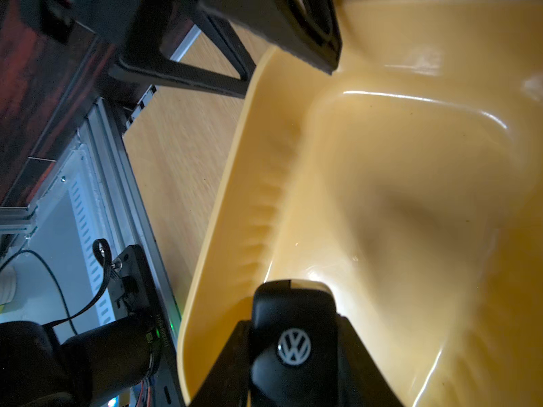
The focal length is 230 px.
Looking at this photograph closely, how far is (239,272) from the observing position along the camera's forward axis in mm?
179

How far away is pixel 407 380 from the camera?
142mm

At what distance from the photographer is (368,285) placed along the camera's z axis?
0.156 metres

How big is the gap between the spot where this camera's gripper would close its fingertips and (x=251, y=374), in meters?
0.027

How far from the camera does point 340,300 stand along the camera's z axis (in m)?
0.165

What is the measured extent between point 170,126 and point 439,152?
0.264m

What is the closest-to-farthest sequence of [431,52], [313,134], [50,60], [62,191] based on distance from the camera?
[431,52] → [313,134] → [50,60] → [62,191]

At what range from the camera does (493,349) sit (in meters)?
0.121

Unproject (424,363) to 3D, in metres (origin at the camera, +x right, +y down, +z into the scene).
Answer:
(0.096, 0.094, 0.138)

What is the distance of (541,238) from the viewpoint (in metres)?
0.113

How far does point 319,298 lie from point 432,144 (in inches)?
4.94

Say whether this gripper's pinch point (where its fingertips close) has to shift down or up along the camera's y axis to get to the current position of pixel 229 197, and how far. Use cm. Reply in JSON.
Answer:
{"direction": "up", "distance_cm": 5.3}

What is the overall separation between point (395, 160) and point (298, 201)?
7.6 cm

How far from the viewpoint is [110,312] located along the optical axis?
0.303m

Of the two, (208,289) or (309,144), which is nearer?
(208,289)

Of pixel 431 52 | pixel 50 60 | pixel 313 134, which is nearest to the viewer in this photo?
pixel 431 52

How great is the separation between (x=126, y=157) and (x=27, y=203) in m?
0.284

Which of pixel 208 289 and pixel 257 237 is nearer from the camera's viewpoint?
pixel 208 289

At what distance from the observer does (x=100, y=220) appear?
32.7cm

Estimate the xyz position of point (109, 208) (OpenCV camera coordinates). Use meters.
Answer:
(-0.218, 0.007, 0.322)

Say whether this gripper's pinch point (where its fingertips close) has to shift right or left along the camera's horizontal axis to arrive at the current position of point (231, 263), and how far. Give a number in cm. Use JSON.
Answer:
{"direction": "left", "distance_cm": 3.5}

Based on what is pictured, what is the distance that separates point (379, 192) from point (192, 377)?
17.1 centimetres

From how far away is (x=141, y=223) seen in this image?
29.0cm

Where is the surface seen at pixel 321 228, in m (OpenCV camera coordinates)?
(0.040, 0.018, 0.174)

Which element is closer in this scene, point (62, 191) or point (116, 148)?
point (116, 148)

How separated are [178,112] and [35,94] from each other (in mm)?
209

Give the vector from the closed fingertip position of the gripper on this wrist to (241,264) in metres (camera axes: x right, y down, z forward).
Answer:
(-0.029, -0.006, 0.084)
